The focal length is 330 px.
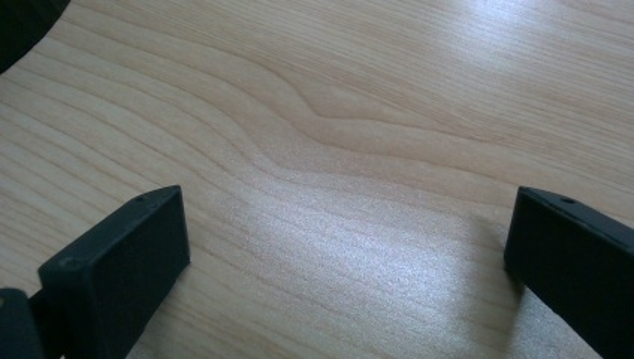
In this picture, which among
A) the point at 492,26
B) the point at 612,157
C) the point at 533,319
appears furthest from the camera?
the point at 492,26

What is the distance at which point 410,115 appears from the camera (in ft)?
0.394

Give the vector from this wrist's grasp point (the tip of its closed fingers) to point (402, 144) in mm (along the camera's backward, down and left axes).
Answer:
(-3, -19, -22)

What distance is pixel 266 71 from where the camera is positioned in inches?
5.12

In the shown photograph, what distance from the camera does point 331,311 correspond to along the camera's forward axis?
91 millimetres

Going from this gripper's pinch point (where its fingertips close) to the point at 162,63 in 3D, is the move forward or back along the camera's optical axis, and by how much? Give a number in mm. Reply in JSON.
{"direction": "forward", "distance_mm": 20}

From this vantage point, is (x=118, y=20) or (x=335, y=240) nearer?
(x=335, y=240)

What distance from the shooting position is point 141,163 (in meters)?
0.112

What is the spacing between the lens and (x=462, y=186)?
10.8cm

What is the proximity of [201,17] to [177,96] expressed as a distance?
4.5 cm

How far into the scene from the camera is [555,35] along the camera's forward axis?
138 millimetres

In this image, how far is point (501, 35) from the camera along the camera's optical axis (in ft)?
0.454

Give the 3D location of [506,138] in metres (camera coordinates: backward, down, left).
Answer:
(-0.116, -0.015, -0.068)

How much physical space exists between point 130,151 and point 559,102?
0.524ft

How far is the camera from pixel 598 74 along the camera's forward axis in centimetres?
12.9

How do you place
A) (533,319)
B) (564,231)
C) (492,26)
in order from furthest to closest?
(492,26) → (533,319) → (564,231)

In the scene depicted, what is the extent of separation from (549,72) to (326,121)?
93 mm

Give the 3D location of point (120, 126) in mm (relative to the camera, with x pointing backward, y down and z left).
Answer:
(-119, -19, 72)

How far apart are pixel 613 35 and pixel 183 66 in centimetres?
18.1

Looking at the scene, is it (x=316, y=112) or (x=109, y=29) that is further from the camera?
(x=109, y=29)

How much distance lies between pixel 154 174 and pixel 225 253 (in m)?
0.038

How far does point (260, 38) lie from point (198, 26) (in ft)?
0.096

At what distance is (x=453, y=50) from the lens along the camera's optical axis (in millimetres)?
134

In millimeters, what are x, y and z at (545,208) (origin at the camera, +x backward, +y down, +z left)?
(-72, 7, -51)

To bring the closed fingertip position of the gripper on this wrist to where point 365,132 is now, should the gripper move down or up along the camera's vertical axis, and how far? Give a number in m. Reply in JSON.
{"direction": "up", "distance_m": 0.023}

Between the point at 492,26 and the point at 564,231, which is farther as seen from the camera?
the point at 492,26

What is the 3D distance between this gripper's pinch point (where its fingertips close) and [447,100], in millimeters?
56
